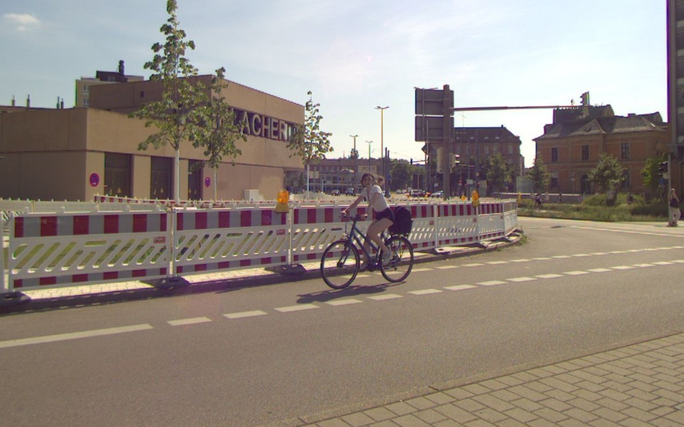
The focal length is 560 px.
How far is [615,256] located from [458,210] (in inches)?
132

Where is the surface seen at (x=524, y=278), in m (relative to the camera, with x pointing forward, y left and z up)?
(9.00, -2.80, -0.96)

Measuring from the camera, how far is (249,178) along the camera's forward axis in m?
34.9

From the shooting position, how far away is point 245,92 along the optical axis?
33.9 metres

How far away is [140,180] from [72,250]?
445 inches

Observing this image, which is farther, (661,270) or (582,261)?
(582,261)

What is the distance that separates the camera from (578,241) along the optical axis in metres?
15.6

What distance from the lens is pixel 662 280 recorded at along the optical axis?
28.6 ft

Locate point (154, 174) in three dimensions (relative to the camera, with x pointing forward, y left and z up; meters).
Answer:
(26.68, 9.20, 1.82)

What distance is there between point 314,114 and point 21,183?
1333 cm

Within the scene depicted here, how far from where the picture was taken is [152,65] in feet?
41.4

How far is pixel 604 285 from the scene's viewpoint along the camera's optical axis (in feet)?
27.7

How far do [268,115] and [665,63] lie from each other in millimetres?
62279

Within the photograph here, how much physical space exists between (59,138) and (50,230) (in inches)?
691

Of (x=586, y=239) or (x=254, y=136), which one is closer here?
(x=586, y=239)

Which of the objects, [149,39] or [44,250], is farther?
[44,250]

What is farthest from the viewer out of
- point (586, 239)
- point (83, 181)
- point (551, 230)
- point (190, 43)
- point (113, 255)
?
point (83, 181)

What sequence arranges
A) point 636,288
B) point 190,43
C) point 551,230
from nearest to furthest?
1. point 636,288
2. point 190,43
3. point 551,230

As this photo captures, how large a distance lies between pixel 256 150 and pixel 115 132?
42.2ft

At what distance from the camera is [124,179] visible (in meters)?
24.6

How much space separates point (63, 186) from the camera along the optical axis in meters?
22.3

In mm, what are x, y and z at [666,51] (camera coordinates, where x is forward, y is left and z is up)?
(75524, -42333, 20599)

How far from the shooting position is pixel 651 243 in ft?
49.3
